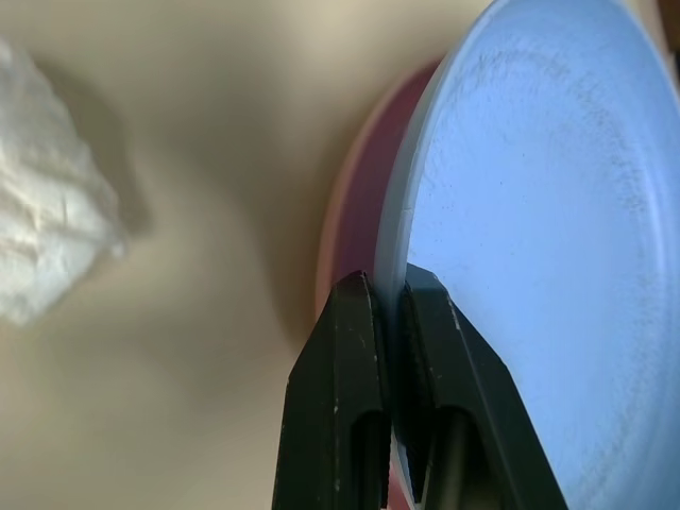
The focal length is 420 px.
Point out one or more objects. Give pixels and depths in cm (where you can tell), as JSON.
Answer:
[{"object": "light blue plate", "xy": [532, 214], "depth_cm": 15.1}, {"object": "pink plate", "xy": [355, 214]}, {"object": "crumpled white paper wad", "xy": [47, 228], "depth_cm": 9.1}, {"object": "table", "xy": [191, 351], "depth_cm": 12.1}]

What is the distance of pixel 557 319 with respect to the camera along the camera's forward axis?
159 mm

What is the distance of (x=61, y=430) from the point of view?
100 mm

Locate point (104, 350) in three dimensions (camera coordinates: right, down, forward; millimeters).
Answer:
(-59, 25, 106)

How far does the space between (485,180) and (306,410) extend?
101mm

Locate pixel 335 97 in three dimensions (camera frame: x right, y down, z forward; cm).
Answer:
(0.0, -5.9, 15.8)

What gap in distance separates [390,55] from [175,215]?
115 millimetres

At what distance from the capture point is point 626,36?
0.156 metres

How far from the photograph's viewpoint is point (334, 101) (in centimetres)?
15.7

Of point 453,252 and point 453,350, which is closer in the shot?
point 453,350

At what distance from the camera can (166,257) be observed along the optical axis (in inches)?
4.63

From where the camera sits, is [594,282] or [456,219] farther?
[594,282]

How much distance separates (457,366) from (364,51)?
145 mm

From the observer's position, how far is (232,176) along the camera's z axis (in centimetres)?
13.3

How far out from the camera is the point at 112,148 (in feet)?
0.363

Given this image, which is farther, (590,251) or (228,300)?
(590,251)

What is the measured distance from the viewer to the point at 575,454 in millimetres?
158

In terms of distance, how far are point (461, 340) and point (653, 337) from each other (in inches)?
7.10
